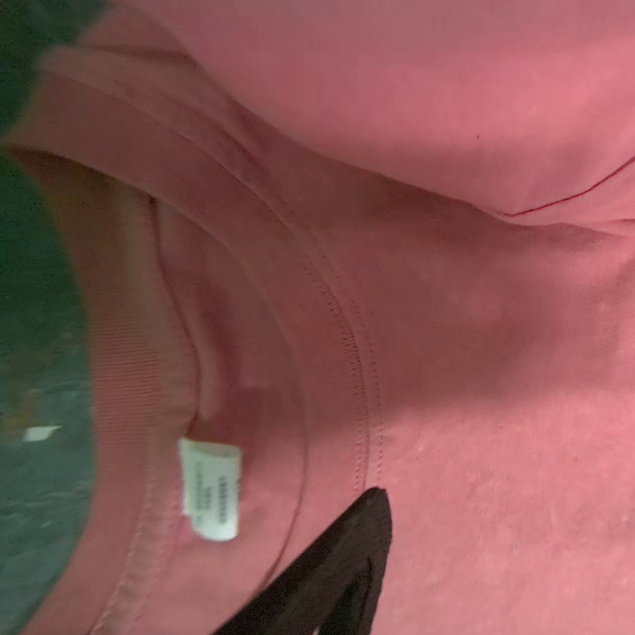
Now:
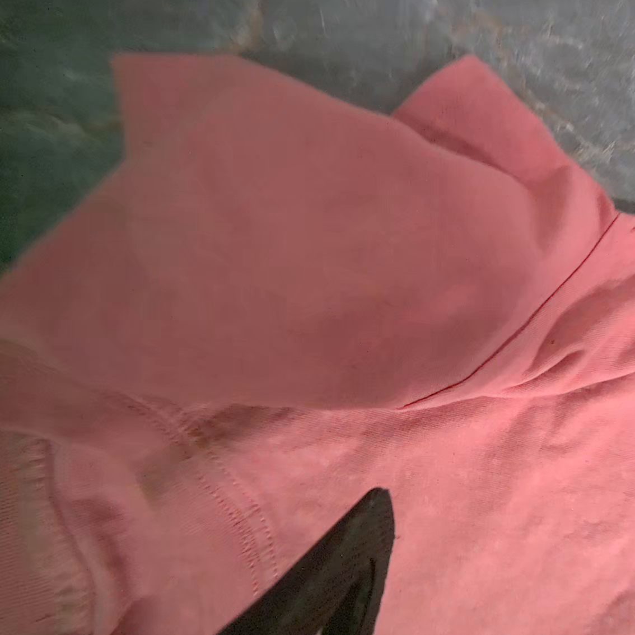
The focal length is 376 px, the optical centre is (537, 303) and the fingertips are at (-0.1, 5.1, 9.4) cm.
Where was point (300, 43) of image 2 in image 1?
out of view
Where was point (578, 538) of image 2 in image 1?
out of view
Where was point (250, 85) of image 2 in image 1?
out of view
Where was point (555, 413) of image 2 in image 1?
out of view
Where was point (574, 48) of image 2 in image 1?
out of view
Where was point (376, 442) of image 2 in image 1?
[480, 261]
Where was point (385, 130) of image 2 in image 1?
out of view
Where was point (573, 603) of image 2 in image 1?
out of view
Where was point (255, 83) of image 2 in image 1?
out of view
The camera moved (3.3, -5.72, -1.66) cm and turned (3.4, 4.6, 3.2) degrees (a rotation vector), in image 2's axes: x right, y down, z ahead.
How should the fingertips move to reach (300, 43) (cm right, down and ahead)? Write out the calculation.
Match in image 1: out of view, so can't triangulate
Depth ≈ 16.3 cm
Right of the camera ≈ -10.3 cm
Down from the camera ≈ -10.5 cm
From the fingertips = (right, down, depth) − fingertips = (-10.3, -10.5, 16.3) − (-0.1, 5.1, 9.4) = (-10.2, -15.6, 6.9) cm
Is that point where the fingertips would close? no
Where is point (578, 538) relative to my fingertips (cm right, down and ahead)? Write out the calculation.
Match in image 1: out of view, so can't triangulate
Depth ≈ 17.5 cm
Right of the camera ≈ 1.9 cm
Down from the camera ≈ 10.2 cm
From the fingertips = (right, down, depth) − fingertips = (1.9, 10.2, 17.5) − (-0.1, 5.1, 9.4) = (2.0, 5.1, 8.1) cm
Is that point where the fingertips would close? no
